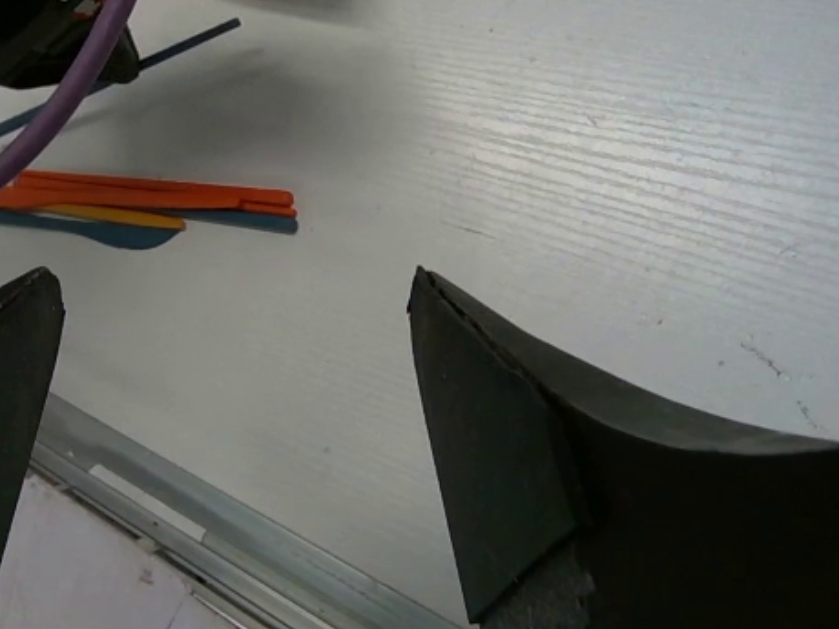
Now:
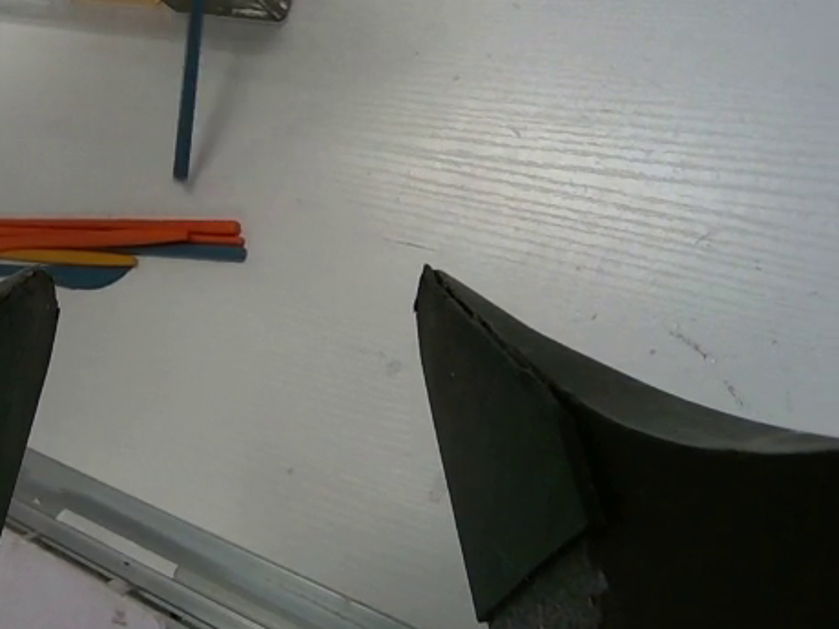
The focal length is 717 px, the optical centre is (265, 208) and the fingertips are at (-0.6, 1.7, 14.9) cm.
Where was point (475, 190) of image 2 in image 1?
[543, 178]
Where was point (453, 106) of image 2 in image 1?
[526, 89]
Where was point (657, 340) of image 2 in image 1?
[727, 351]
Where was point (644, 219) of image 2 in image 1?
[725, 223]
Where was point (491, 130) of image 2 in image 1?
[565, 117]
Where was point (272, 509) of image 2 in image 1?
[306, 485]
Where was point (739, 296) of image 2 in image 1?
[823, 313]
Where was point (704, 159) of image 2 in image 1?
[799, 164]
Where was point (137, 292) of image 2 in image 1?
[184, 256]
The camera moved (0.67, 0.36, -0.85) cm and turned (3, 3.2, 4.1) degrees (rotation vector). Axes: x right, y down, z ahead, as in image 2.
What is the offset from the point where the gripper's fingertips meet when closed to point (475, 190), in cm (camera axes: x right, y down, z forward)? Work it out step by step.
Same point in image 1: (543, 178)
Lens distortion: small
With the camera's turn undone = (543, 178) rotated by (-3, -3.2, -4.1) degrees = (496, 198)
Shift in x = 496 − 475 = 21 px
Pixels from centre = 496 − 265 = 231 px
Depth = (focal length × move right − pixels from centre × move ahead) / shift = (717 × 0.67 − 231 × (-0.85)) / 21 = (480.39 − (-196.35)) / 21 = 676.74 / 21 = 32.2 cm
Right of the camera = (x − centre x) × depth / focal length = (475 − 265) × 32.2 / 717 = 9.4 cm
Down from the camera = (y − centre y) × depth / focal length = (190 − 208) × 32.2 / 717 = -0.8 cm
Offset = (right, down, depth) − fingertips = (9.4, -0.8, 32.2) − (-0.6, 1.7, 14.9) = (10.0, -2.5, 17.3) cm
Would closing now pinch that exact spot? no
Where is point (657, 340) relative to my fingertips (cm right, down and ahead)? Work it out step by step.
Same point in image 1: (727, 351)
Lens distortion: small
With the camera's turn undone = (727, 351) rotated by (-3, -3.2, -4.1) degrees = (687, 354)
Shift in x = 687 − 657 = 30 px
Pixels from centre = 687 − 265 = 422 px
Depth = (focal length × move right − pixels from centre × move ahead) / shift = (717 × 0.67 − 422 × (-0.85)) / 30 = (480.39 − (-358.7)) / 30 = 839.09 / 30 = 28.0 cm
Right of the camera ≈ 15.5 cm
Down from the camera ≈ 5.2 cm
Offset = (right, down, depth) − fingertips = (15.5, 5.2, 28.0) − (-0.6, 1.7, 14.9) = (16.1, 3.5, 13.1) cm
Would closing now pinch that exact spot? no
